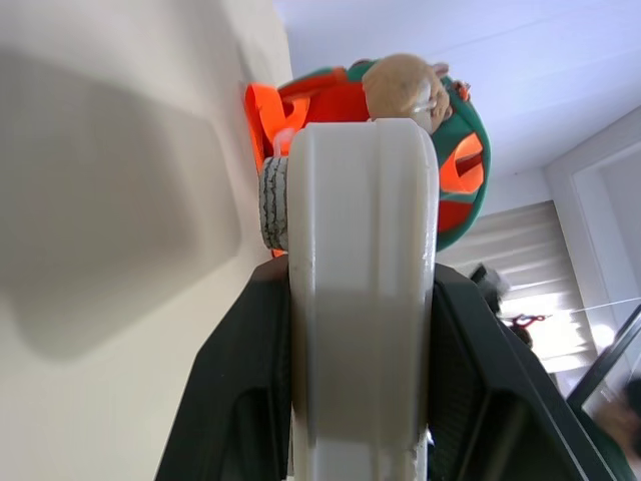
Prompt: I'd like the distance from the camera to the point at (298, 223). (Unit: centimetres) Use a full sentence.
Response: From the lens, the point at (298, 223) is about 7.3 centimeters away.

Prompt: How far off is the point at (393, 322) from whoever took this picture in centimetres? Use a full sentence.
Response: The distance between the lens and the point at (393, 322) is 7.2 centimeters.

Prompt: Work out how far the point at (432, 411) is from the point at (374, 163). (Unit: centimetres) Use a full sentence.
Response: In the real scene, the point at (432, 411) and the point at (374, 163) are separated by 4.8 centimeters, point to point.

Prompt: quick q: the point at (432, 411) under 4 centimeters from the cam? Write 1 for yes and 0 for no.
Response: 0

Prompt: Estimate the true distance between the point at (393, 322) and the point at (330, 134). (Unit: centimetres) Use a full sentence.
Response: As the crow flies, the point at (393, 322) to the point at (330, 134) is 3.7 centimeters.

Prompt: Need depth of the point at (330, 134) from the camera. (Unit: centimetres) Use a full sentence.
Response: The z-distance from the camera to the point at (330, 134) is 7.4 centimeters.

